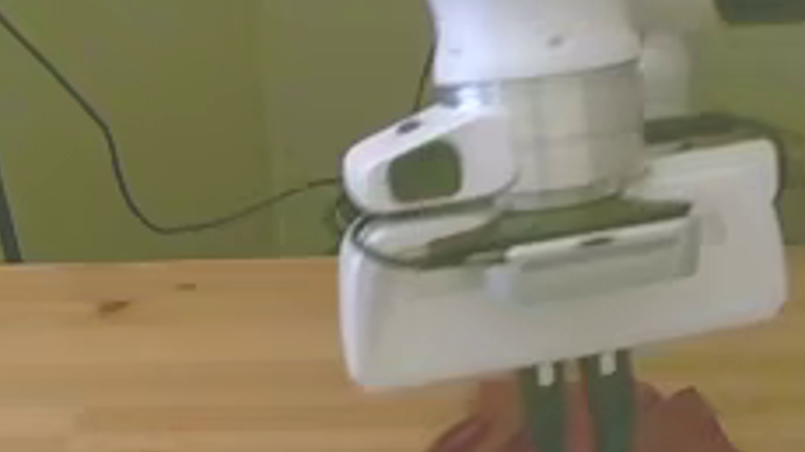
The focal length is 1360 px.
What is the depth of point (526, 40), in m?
0.543
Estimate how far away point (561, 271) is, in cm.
59.3
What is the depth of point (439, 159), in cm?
55.6
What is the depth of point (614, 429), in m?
0.624
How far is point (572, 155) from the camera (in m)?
0.554
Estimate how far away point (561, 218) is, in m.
0.574
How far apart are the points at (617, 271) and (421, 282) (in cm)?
8.7
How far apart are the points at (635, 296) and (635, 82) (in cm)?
9.4
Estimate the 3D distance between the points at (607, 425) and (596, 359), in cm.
3.3
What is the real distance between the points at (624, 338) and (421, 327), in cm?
9.5
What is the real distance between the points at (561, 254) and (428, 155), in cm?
7.9
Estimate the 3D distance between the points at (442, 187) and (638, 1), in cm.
13.7
